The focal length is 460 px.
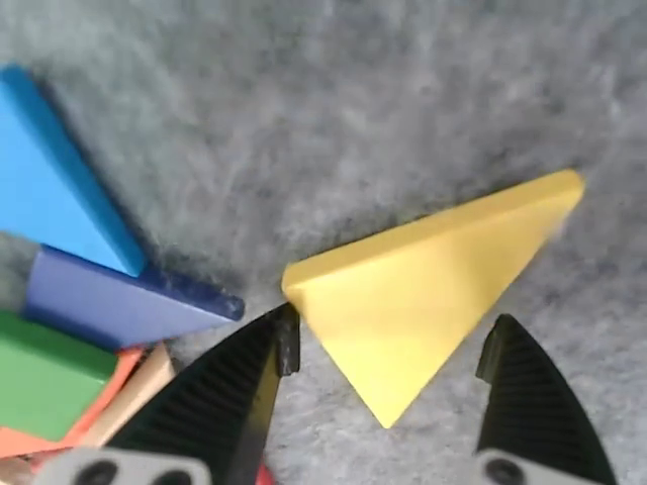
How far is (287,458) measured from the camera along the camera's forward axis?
17.5cm

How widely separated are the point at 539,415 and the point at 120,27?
0.345ft

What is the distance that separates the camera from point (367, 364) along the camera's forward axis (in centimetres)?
12.7

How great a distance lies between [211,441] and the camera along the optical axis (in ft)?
0.264

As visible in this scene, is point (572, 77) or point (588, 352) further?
point (588, 352)

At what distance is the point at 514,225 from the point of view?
0.101 meters

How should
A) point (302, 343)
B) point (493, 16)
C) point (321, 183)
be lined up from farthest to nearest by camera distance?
point (302, 343)
point (321, 183)
point (493, 16)

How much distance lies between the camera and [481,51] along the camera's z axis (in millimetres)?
86

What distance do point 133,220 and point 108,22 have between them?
0.144ft

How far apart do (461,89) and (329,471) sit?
153 mm

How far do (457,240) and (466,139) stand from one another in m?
0.022

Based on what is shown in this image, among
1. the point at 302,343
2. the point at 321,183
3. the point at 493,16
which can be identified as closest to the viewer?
the point at 493,16

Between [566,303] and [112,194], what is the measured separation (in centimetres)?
12.0

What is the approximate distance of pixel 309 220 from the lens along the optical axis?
110 millimetres

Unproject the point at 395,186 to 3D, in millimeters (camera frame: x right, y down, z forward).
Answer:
(17, -12, 104)

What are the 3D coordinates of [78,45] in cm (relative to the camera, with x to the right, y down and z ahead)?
(-4.5, -3.6, 8.6)

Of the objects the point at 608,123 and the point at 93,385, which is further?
the point at 93,385

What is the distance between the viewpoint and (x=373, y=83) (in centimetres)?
9.0

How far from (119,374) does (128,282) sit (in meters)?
0.035

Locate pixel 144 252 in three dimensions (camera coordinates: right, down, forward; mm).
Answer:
(-44, 4, 115)

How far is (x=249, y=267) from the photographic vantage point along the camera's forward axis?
11.9 centimetres

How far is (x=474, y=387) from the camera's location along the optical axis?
0.149 meters

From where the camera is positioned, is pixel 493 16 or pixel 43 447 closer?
pixel 493 16
